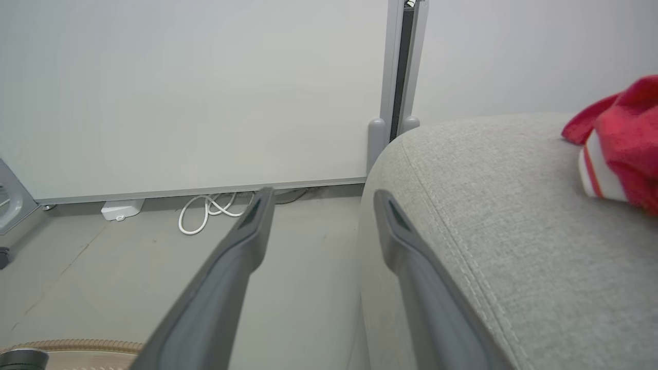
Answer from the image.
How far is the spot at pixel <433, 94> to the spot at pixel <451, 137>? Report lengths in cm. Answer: ~36.1 centimeters
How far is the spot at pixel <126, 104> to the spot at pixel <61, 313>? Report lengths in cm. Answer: ~45.2 centimeters
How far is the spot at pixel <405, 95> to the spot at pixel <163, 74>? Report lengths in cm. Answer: ~51.6 centimeters
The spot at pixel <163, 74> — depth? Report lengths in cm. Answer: Depth: 50.5 centimeters.
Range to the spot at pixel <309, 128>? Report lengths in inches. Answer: Approximately 23.3 inches.
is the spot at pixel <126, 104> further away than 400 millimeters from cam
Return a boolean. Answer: true
